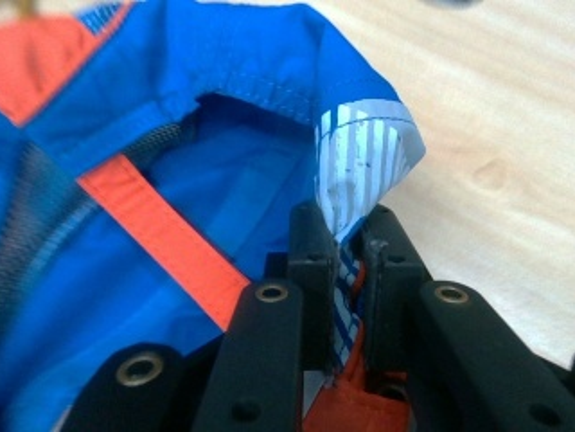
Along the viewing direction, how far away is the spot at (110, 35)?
0.170 metres
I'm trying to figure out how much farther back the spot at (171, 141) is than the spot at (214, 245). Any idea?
0.035 metres
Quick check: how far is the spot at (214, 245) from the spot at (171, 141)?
0.058 metres
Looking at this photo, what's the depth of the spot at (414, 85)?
0.172 metres
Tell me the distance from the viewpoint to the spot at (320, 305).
0.079 metres
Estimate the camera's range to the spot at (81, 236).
0.128 metres
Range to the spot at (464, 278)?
0.136 metres
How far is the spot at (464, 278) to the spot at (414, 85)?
0.088 metres
